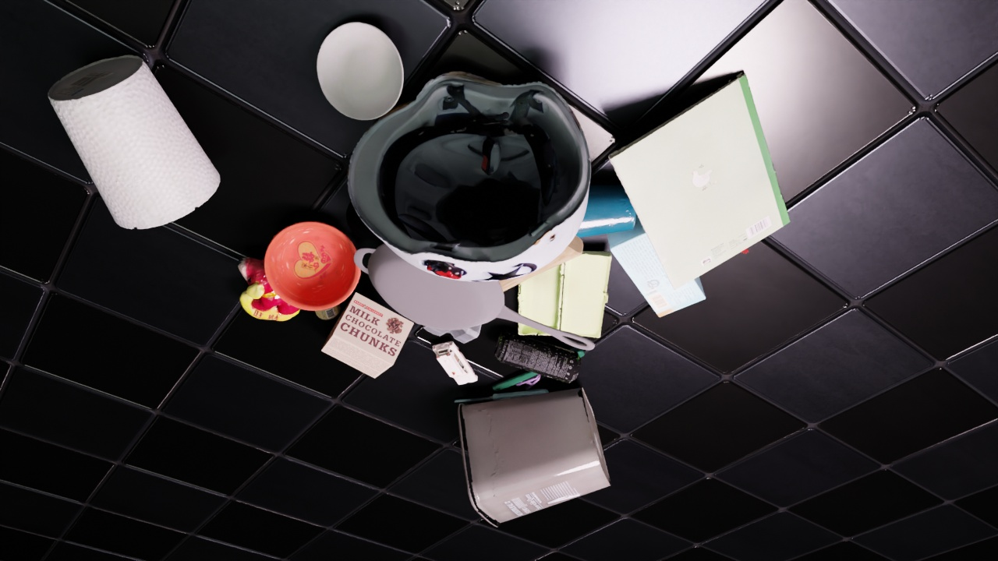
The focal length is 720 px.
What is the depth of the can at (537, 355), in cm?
116.1
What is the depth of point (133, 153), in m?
0.76
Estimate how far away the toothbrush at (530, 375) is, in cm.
123.2
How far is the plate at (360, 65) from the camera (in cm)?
80.0
